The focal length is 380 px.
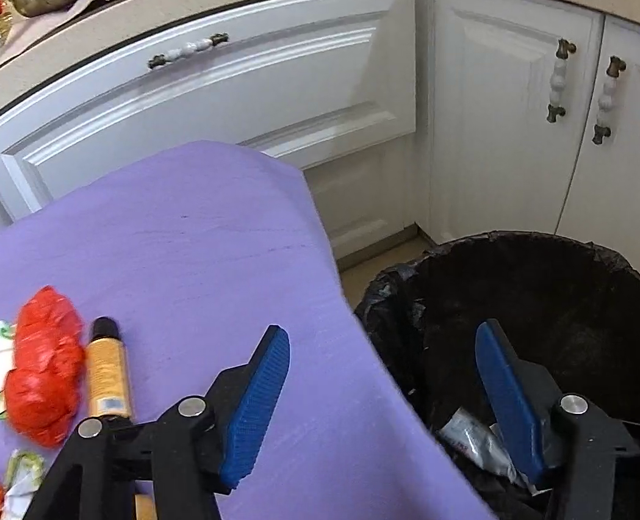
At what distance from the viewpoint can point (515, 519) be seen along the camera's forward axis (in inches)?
9.29

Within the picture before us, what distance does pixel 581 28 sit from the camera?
0.30 m

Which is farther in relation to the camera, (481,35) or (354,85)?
(354,85)

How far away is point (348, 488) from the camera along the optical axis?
12.3 centimetres

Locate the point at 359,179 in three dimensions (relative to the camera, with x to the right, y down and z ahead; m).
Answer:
(0.082, -0.172, 0.786)

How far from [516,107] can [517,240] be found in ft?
0.97

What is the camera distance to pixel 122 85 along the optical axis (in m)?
0.44

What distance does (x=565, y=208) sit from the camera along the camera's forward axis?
1.518 feet

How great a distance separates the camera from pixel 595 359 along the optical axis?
277 mm

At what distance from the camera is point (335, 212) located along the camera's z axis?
82.4cm

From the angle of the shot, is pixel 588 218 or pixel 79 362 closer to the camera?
pixel 79 362

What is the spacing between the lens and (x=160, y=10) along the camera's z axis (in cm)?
41.4

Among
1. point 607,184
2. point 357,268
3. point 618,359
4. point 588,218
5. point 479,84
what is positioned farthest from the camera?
point 357,268

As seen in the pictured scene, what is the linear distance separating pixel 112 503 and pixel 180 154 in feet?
1.12

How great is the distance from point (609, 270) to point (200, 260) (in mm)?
325

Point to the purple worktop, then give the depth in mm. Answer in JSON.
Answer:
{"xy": [194, 256], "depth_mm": 230}

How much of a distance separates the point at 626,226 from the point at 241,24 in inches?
23.70

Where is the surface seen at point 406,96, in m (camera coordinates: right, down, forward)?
(0.155, -0.308, 0.641)

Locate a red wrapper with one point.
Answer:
(44, 366)
